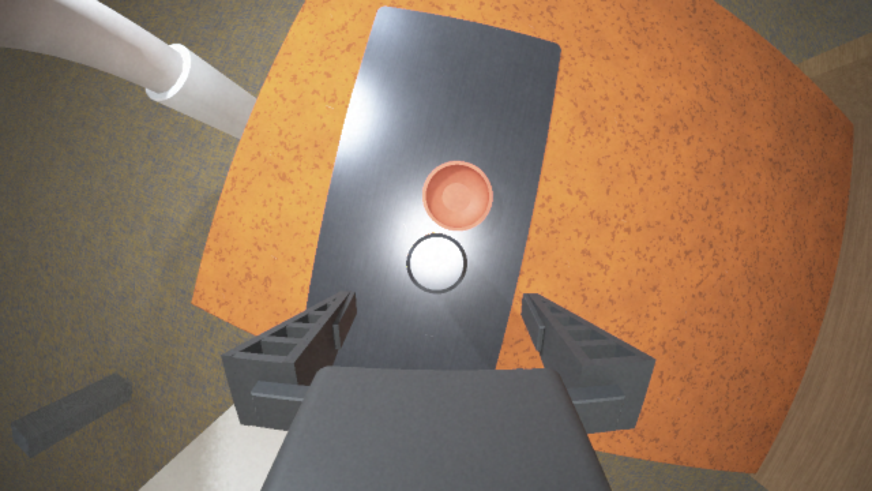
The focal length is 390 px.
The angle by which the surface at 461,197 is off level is 0°.
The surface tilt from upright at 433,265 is 90°.
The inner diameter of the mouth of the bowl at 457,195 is 73 millimeters.
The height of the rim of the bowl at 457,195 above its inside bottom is 18 millimeters.
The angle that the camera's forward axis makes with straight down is 2°.
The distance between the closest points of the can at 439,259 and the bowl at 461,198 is 5 millimeters.
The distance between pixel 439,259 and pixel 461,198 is 148 millimeters.
